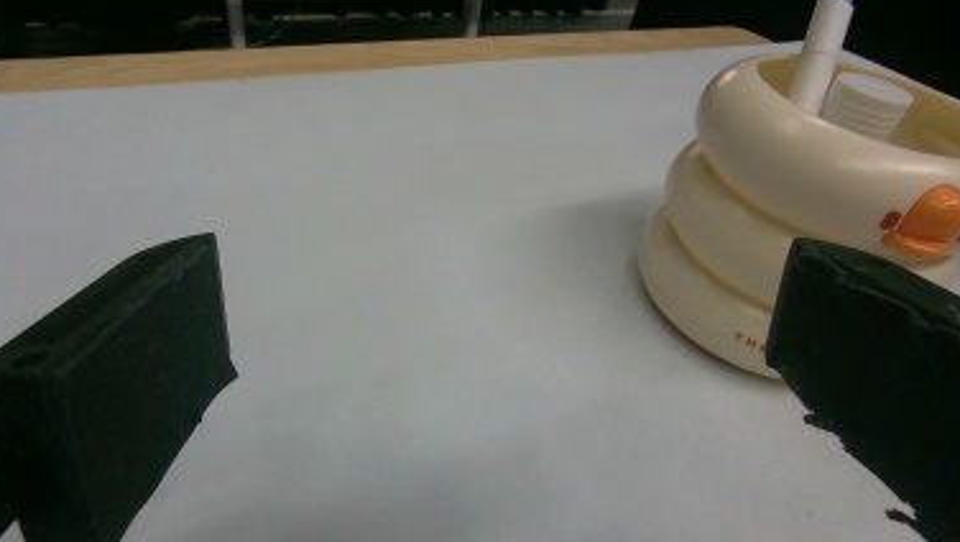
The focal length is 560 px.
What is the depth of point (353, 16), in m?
2.09
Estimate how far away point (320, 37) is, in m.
2.01
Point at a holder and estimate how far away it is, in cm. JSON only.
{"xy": [774, 185], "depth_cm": 17.6}
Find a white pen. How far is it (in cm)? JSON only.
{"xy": [825, 44], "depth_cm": 20.8}
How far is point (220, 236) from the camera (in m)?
0.24
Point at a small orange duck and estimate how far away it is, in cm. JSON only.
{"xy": [933, 221], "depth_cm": 15.5}
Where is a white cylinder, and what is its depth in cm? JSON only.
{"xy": [864, 100], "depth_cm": 19.6}
